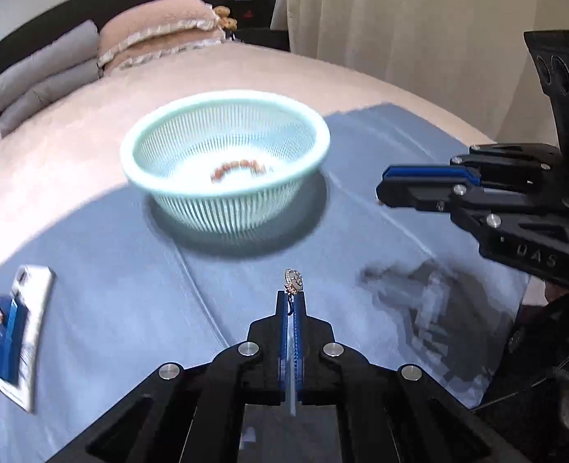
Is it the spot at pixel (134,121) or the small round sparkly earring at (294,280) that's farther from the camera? the spot at pixel (134,121)
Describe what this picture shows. Dark gripper fingers hold a small sparkly object above a blue-grey surface, with a pale green bowl behind it and another black robot gripper on the right.
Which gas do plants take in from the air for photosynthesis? Carbon dioxide
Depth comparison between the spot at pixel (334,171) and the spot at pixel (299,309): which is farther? the spot at pixel (334,171)
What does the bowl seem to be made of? It seems to be made of plastic.
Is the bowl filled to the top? No, it holds only a few small brownish things at the bottom.
